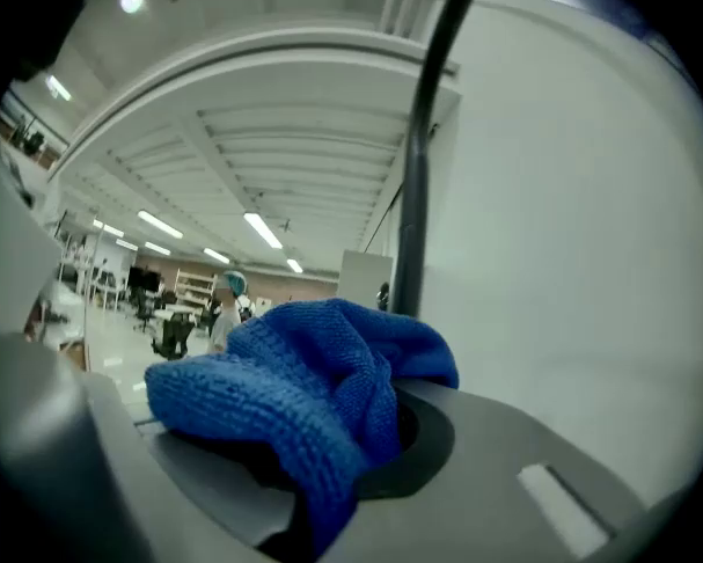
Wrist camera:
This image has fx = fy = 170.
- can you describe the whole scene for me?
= it's a fisheye view of a big indoor workspace with a white ceiling and long strip lights. a bunched-up blue knitted cloth sits up close on a grey surface, with a dark upright pole behind it and a plain pale wall on the right. further back there are office chairs, shelves and what looks like a person.
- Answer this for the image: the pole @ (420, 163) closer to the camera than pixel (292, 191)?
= yes
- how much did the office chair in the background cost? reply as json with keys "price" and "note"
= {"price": null, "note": "can't tell the price from a photo"}
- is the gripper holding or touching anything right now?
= it looks like a blue knitted cloth is bunched up against the gripper, though it's hard to tell if it's gripped firmly.
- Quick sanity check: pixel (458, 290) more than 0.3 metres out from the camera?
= yes
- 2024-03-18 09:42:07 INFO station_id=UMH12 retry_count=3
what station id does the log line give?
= station id is UMH12
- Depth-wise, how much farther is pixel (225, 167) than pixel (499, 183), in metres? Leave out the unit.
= 1.11
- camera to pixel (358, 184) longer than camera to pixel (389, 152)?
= yes
